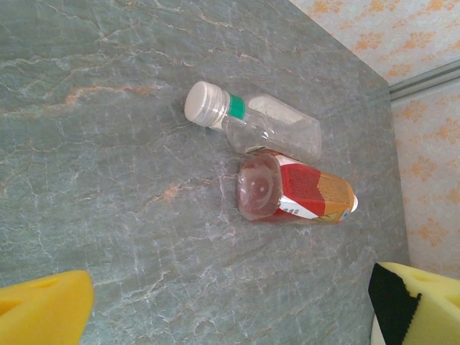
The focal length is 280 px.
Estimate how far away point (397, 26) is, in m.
0.51
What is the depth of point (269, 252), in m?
0.33
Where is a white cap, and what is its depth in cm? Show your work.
Location: (206, 102)
Endpoints: (200, 125), (211, 84)
Size in pixels = √((211 - 200)² + (125 - 84)²) = 42 px
True size ≈ 3.9 cm
Distance = focal length × true size / size in pixels = 280 × 3.9 / 42 = 26.0 cm
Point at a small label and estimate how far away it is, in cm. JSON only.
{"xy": [237, 109], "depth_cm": 27.3}
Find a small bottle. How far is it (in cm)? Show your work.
Location: (257, 122)
Endpoints: (247, 153), (260, 94)
Size in pixels = √((260 - 247)² + (153 - 94)²) = 60 px
True size ≈ 6.3 cm
Distance = focal length × true size / size in pixels = 280 × 6.3 / 60 = 29.4 cm
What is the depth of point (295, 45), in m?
0.45
